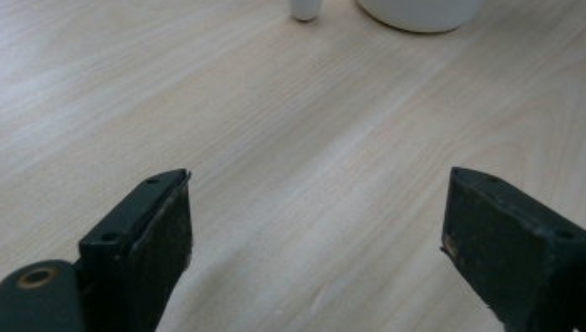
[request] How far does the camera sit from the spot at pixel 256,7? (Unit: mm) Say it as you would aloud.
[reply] two hundred five millimetres
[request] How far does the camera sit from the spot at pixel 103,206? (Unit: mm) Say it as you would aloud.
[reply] one hundred thirty-three millimetres
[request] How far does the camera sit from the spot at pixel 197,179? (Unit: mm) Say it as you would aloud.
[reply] one hundred forty-one millimetres
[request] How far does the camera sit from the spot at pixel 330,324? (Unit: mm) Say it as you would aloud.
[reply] one hundred fourteen millimetres
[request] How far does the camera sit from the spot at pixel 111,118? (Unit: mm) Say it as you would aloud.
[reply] one hundred fifty-six millimetres
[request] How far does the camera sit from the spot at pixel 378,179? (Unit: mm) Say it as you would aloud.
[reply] one hundred forty-five millimetres
